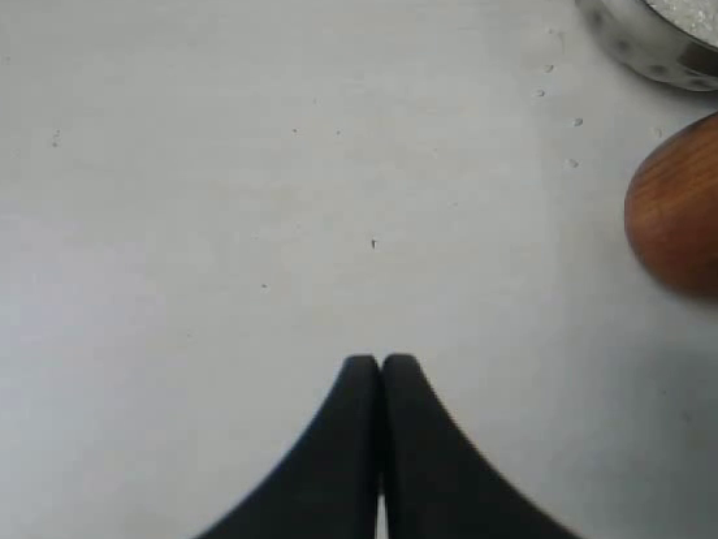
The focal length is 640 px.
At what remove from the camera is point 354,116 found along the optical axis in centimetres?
28.6

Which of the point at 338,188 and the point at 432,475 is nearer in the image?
the point at 432,475

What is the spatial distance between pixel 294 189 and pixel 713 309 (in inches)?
7.57

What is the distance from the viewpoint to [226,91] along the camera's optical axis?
0.282m

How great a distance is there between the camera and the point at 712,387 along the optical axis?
0.278m

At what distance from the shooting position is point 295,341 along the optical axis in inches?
10.38

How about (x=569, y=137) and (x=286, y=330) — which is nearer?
(x=286, y=330)

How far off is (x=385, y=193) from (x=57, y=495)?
172 mm

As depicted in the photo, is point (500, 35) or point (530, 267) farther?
point (500, 35)

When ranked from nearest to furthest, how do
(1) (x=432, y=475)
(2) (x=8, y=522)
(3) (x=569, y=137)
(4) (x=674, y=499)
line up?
1. (1) (x=432, y=475)
2. (2) (x=8, y=522)
3. (4) (x=674, y=499)
4. (3) (x=569, y=137)

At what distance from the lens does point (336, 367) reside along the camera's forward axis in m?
0.263

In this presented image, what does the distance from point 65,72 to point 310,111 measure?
0.105m

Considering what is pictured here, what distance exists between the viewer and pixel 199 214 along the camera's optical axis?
27.0 cm

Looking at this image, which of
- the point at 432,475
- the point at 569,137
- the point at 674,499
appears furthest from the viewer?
the point at 569,137

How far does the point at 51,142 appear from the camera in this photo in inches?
10.61

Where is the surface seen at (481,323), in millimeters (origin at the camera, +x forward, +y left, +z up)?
(273, -52, -23)

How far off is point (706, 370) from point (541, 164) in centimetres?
11.4

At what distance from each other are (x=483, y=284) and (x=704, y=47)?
125 mm

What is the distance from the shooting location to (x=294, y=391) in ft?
0.852

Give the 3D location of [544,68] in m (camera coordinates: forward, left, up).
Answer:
(0.301, -0.089, 0.096)

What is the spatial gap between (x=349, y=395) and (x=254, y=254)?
176 mm

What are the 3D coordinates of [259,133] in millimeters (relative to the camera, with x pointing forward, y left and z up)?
(279, 44, 60)

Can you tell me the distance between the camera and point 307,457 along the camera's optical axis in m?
0.083
